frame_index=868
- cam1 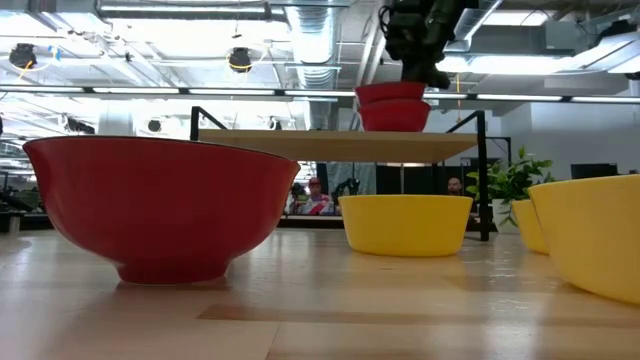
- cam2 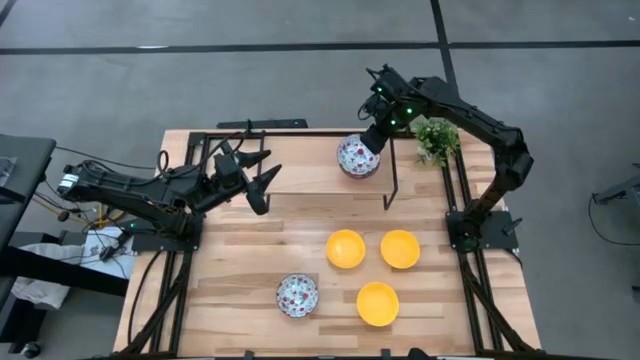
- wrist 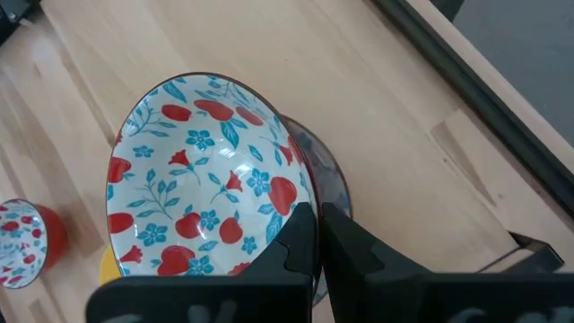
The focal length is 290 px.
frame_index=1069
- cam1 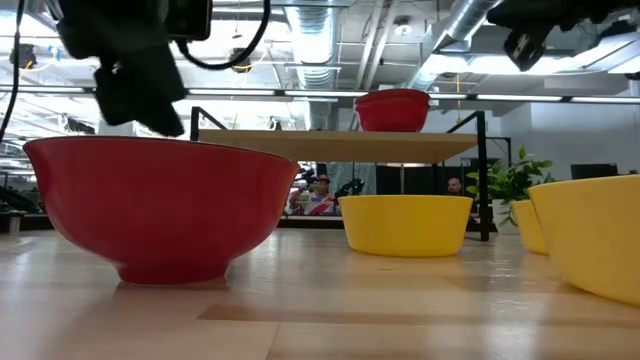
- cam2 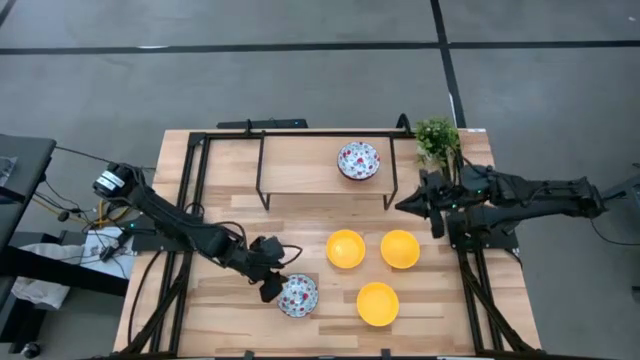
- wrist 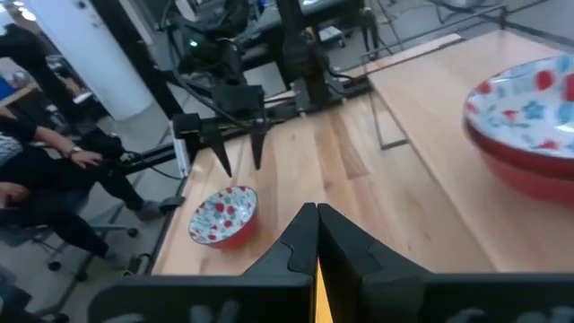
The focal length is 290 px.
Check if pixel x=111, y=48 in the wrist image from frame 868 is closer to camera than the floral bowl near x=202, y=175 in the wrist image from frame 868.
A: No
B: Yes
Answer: A
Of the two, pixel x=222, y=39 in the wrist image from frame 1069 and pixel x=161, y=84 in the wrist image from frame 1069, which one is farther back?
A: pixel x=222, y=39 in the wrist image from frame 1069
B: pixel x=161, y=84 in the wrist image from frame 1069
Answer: B
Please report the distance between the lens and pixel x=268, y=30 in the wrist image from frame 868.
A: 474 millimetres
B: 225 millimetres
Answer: B
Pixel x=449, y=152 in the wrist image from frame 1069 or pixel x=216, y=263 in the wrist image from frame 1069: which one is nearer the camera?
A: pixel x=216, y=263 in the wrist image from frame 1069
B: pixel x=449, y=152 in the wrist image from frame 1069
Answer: B
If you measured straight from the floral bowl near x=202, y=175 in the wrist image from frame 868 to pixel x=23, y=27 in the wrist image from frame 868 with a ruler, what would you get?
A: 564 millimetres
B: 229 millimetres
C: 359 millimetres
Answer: A
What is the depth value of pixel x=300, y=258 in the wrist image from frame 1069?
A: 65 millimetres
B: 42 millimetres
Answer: A
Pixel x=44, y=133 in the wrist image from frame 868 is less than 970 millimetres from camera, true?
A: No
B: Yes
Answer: B
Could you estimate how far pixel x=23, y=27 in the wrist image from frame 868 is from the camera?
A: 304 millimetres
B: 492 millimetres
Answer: B
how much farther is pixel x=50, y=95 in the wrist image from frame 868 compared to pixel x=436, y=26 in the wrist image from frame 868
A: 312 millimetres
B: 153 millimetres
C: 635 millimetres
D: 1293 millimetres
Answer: B
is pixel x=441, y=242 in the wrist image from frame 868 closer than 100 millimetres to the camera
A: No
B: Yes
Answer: A
